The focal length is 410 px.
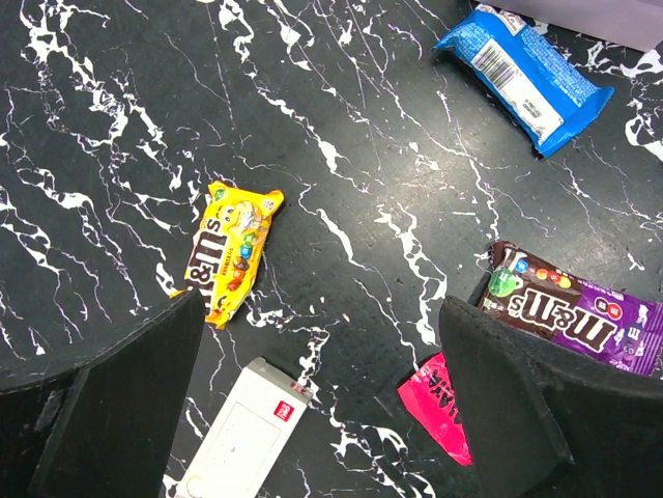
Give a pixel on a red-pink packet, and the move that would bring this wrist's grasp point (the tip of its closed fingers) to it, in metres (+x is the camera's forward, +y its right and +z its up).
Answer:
[448,414], offset (0.157, 0.096, -0.104)

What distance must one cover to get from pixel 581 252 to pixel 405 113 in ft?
0.563

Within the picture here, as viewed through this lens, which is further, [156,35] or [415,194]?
[156,35]

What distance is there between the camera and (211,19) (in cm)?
35.6

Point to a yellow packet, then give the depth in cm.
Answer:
(233, 250), 31.9 cm

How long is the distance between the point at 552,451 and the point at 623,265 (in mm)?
288

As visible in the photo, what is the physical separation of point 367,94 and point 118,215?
0.793 feet

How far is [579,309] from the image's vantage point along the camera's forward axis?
0.919 ft

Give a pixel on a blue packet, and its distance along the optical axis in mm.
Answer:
[523,76], 288 mm

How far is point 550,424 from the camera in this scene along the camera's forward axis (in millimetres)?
75

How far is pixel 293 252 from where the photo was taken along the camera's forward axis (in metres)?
0.336

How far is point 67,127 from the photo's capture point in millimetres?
374

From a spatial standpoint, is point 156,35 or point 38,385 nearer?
point 38,385

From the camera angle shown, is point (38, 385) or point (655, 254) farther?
point (655, 254)

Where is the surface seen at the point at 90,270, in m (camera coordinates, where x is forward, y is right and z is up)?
(0.365, -0.211, -0.017)

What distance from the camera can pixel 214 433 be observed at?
11.95 inches

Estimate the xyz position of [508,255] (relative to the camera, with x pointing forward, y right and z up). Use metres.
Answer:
(0.297, 0.135, -0.003)

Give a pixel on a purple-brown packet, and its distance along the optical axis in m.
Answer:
(575, 312), 0.281 m

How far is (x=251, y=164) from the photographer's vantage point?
345 millimetres

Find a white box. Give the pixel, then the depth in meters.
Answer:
(243, 437), 0.300 meters

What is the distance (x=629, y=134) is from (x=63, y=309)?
49.2 cm

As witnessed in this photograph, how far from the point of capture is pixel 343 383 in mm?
326
